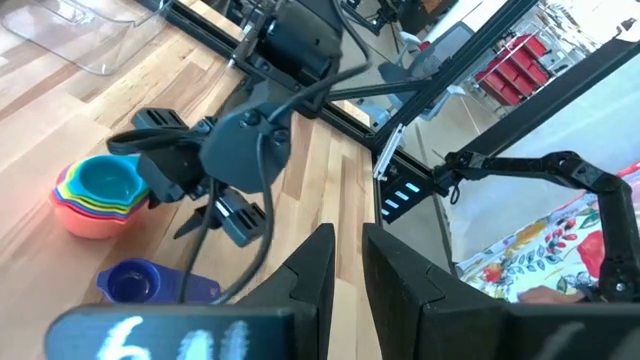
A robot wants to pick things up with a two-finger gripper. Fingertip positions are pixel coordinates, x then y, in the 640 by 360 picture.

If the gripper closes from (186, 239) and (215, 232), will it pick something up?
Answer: Yes

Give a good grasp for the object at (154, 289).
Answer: [[189, 242], [197, 222]]

